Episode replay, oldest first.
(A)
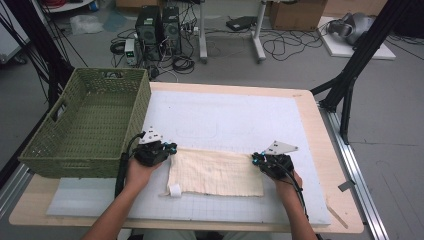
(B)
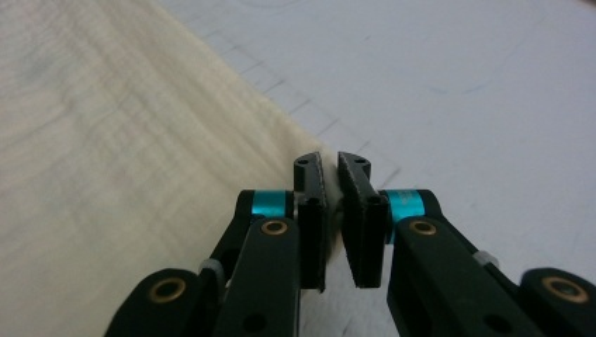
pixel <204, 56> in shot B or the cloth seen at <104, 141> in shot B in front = the cloth seen at <104, 141> in shot B
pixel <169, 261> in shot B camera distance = 110 mm
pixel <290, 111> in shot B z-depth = 156 mm
